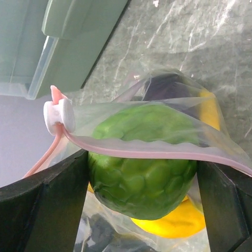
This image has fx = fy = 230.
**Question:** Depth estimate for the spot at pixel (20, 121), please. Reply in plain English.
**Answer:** The depth is 60.5cm.

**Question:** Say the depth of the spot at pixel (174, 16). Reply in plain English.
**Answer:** About 33.4cm.

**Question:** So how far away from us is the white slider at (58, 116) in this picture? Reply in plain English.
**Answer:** 11.9cm, roughly.

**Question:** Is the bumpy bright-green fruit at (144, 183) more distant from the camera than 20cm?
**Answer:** No.

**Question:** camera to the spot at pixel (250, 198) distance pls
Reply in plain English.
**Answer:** 6.4cm.

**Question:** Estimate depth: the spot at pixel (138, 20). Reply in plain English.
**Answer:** It's roughly 38.9cm from the lens.

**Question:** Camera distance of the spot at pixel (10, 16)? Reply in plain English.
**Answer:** I'd say 34.4cm.

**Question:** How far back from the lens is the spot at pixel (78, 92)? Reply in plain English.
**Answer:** It's about 56.0cm away.

